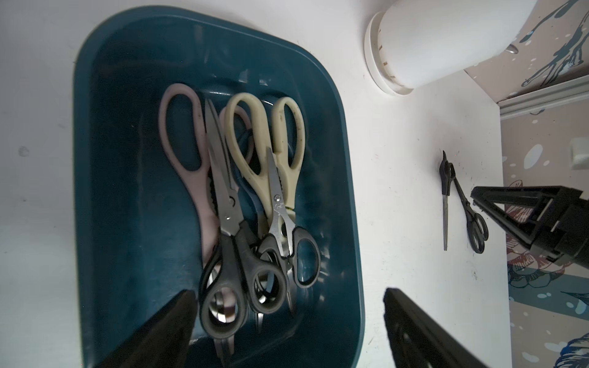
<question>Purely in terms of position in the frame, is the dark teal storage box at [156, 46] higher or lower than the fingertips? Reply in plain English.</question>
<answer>In the frame, the dark teal storage box at [156, 46] appears higher than the fingertips.</answer>
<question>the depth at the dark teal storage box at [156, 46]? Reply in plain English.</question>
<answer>The photo places the dark teal storage box at a depth of 12.4 cm.</answer>
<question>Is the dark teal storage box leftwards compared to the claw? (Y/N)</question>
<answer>Y.</answer>
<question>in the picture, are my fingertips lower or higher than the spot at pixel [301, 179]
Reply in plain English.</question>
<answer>In the picture, the fingertips appear lower than the spot at pixel [301, 179].</answer>
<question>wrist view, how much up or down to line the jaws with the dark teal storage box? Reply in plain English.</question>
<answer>The vertical component of the dark teal storage box's offset from the gripper axis, in the wrist image, is 9.9 cm up.</answer>
